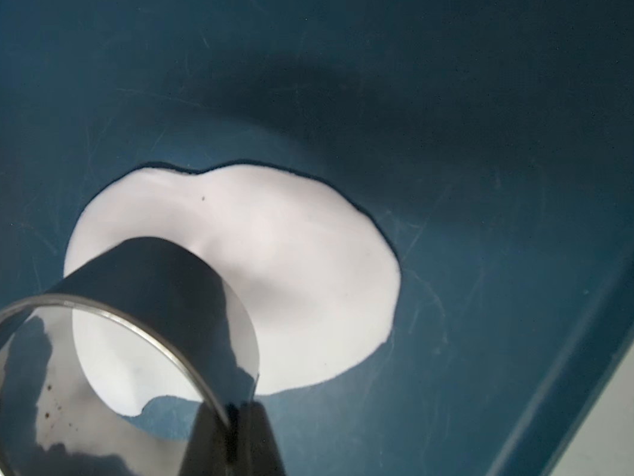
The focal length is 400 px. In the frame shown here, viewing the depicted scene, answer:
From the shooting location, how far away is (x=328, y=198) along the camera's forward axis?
0.153 meters

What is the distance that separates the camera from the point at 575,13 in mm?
140

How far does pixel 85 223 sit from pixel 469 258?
0.152 meters

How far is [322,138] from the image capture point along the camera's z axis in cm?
15.0

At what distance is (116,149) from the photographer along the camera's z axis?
0.492 feet

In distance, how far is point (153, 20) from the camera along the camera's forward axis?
5.40 inches

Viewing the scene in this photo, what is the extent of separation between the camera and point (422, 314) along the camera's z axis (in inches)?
6.59

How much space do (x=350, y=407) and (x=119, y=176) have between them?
0.130 m

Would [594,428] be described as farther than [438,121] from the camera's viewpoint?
Yes

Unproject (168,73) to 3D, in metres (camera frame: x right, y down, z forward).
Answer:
(-0.057, -0.059, 0.142)

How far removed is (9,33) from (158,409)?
0.166 m

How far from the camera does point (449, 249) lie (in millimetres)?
161

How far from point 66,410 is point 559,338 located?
0.169m

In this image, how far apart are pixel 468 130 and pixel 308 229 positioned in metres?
0.064

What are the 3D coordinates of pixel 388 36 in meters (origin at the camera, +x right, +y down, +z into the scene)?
(0.024, -0.065, 0.141)

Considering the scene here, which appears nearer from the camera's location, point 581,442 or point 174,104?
point 174,104

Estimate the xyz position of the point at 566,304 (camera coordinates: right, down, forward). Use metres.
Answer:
(0.085, 0.020, 0.166)

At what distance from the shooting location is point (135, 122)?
147 mm

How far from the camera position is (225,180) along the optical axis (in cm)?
15.2

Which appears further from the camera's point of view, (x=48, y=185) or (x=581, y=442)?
(x=581, y=442)

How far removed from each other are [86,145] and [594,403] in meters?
0.211
